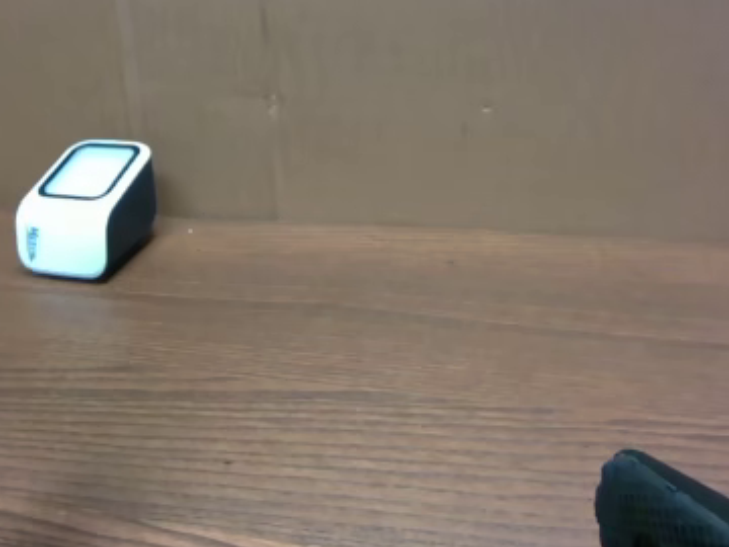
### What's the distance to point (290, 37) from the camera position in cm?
57.4 centimeters

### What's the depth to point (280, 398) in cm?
40.7 centimeters

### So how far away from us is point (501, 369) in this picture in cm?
43.8 centimeters

